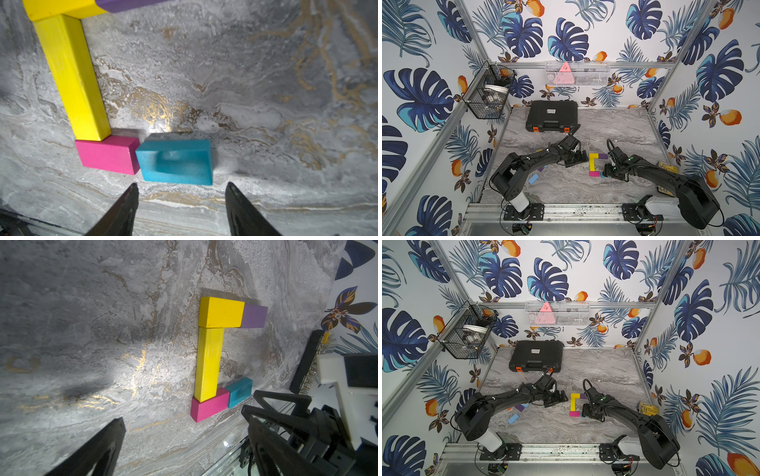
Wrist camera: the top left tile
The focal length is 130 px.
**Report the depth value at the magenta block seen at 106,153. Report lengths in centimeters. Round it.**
Roughly 12 centimeters.

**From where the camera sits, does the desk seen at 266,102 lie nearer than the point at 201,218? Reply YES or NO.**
YES.

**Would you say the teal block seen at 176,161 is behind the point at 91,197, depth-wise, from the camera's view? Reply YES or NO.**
NO.

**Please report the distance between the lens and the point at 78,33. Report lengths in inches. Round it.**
Roughly 4 inches.

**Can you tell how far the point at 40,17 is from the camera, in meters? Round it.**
Roughly 0.09 meters.

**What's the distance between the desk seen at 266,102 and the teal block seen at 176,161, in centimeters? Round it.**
Roughly 7 centimeters.

